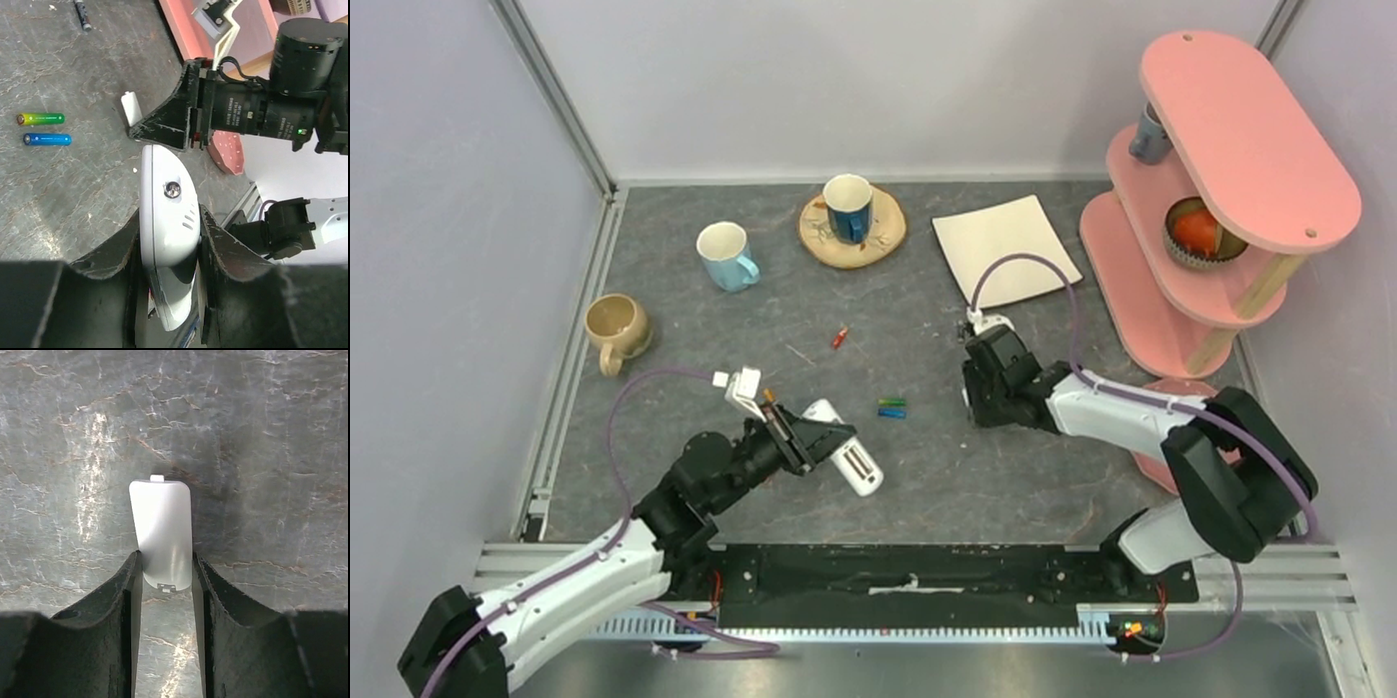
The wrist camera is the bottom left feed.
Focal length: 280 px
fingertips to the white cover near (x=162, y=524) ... 0.025 meters
